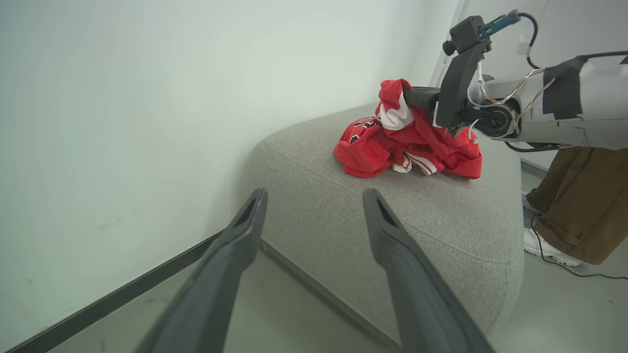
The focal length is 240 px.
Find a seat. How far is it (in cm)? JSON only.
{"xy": [442, 215], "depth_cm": 37.3}
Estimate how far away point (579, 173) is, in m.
0.73
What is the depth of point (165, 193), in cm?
45.4
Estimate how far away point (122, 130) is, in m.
0.35
